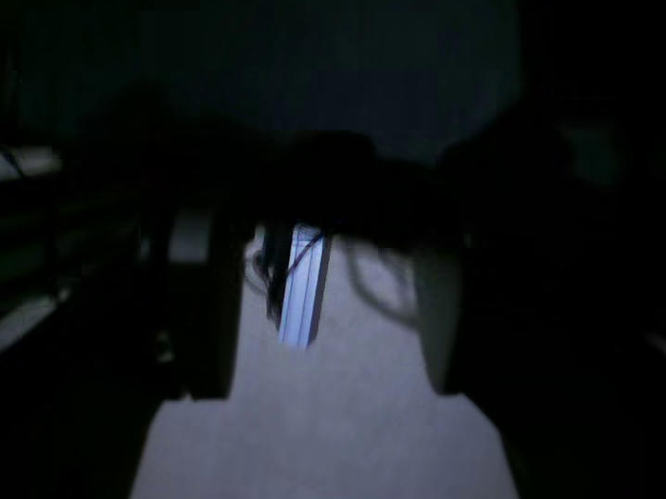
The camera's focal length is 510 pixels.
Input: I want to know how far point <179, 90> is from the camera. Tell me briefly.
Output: From the viewpoint of this photo, point <179, 90> is 15.0cm away.
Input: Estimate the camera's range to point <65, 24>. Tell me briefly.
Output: From the viewpoint of this photo, point <65, 24> is 15.3cm away.
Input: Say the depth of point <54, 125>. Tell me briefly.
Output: The picture puts point <54, 125> at a depth of 16.4cm.
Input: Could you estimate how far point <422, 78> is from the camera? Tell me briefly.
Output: The distance between the lens and point <422, 78> is 13.3cm.
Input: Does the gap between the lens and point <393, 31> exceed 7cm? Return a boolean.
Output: true
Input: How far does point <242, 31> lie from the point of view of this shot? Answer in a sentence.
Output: The distance between the camera and point <242, 31> comes out to 14.0cm.
